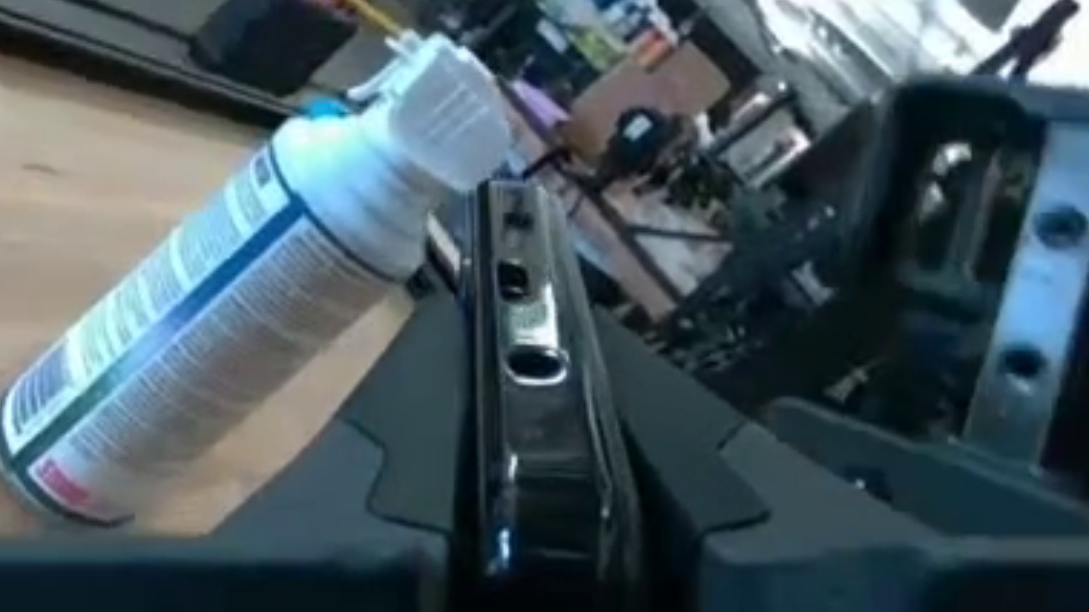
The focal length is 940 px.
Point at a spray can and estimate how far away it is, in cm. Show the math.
Pixel: (208, 328)
Opposite edges: (29, 501), (488, 66)
Size in the image = √((488 - 29)² + (501 - 66)²) = 632 px
True size ≈ 22.0 cm
Distance = focal length · true size / size in the image = 940 · 22.0 / 632 = 32.7 cm
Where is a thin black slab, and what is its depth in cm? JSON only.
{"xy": [515, 392], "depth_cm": 8.0}
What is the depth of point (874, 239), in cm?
14.7
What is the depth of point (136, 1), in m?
2.850
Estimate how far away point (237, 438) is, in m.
0.450
